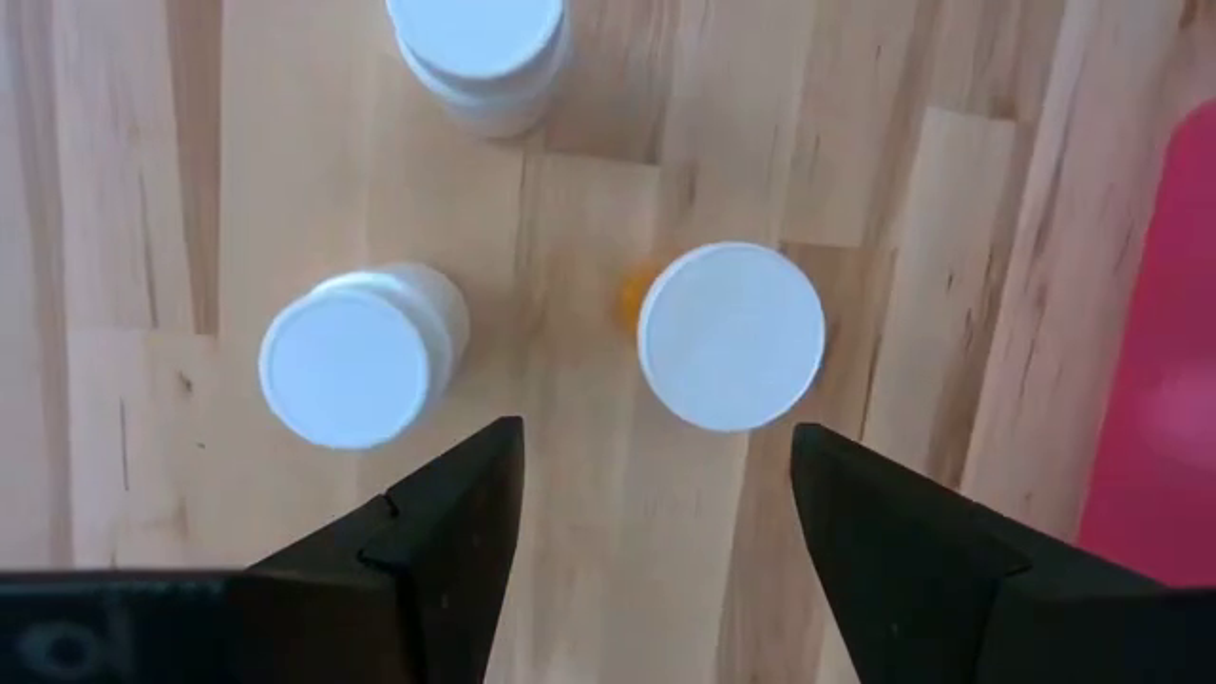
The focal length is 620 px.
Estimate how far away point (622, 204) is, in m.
0.201
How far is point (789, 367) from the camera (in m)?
0.148
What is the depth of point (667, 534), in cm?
22.4
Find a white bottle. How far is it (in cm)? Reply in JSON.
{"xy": [483, 46], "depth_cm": 12.3}
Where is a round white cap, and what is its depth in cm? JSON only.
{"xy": [732, 323], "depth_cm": 14.4}
